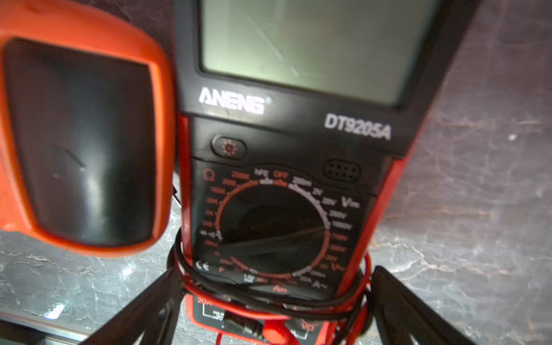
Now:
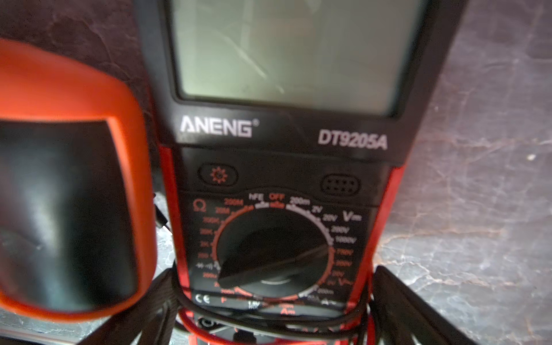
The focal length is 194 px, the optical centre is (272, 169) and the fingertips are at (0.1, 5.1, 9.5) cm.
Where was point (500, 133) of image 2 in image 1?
[481, 113]
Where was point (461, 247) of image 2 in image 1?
[453, 229]
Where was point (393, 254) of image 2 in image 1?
[387, 236]
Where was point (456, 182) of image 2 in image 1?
[444, 160]
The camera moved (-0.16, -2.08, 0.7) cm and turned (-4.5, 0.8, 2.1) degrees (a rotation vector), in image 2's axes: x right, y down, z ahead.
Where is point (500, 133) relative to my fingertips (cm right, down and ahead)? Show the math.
Same point in image 1: (481, 113)
Lens distortion: small
With the camera's turn undone = (481, 113) rotated by (4.5, -0.8, -2.1) degrees = (478, 89)
Shift in y = 89 − 133 = -44 px
Pixels from centre = 89 − 169 = -80 px
Depth = (focal length × move down − pixels from centre × move ahead) ÷ shift = (194 × (-2.08) − (-80) × 0.7) ÷ (-44) = (-403.52 − (-56)) ÷ (-44) = -347.52 ÷ (-44) = 7.9 cm
Right of the camera ≈ 9.4 cm
Down from the camera ≈ -1.3 cm
From the fingertips = (right, down, depth) − fingertips = (9.4, -1.3, 7.9) − (0.1, 5.1, 9.5) = (9.3, -6.4, -1.6) cm
Is that point where the fingertips would close? no
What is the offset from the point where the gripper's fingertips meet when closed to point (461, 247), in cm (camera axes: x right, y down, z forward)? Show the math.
Same point in image 1: (453, 229)
Lens distortion: small
With the camera's turn undone = (453, 229) rotated by (4.5, -0.8, -2.1) degrees = (446, 206)
Shift in y = 206 − 247 = -41 px
Pixels from centre = 206 − 169 = 37 px
Depth = (focal length × move down − pixels from centre × move ahead) ÷ shift = (194 × (-2.08) − 37 × 0.7) ÷ (-41) = (-403.52 − 25.9) ÷ (-41) = -429.42 ÷ (-41) = 10.5 cm
Right of the camera ≈ 10.2 cm
Down from the camera ≈ 4.0 cm
From the fingertips = (right, down, depth) − fingertips = (10.2, 4.0, 10.5) − (0.1, 5.1, 9.5) = (10.1, -1.1, 1.0) cm
Is that point where the fingertips would close? no
